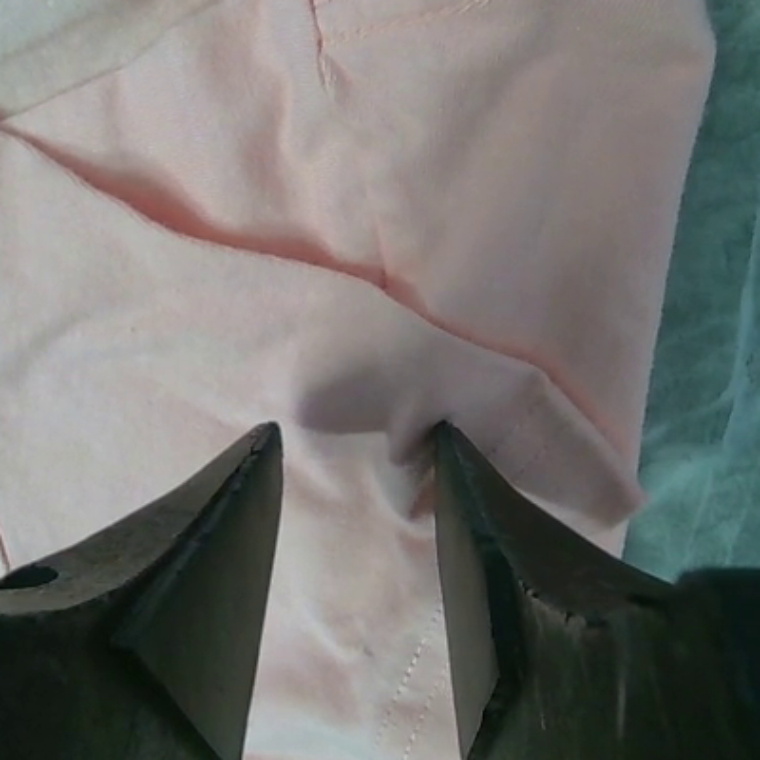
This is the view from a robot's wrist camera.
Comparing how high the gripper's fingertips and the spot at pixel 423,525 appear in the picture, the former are higher.
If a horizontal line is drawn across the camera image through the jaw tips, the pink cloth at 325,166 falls above it.
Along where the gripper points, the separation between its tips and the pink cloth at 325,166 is 3 centimetres.
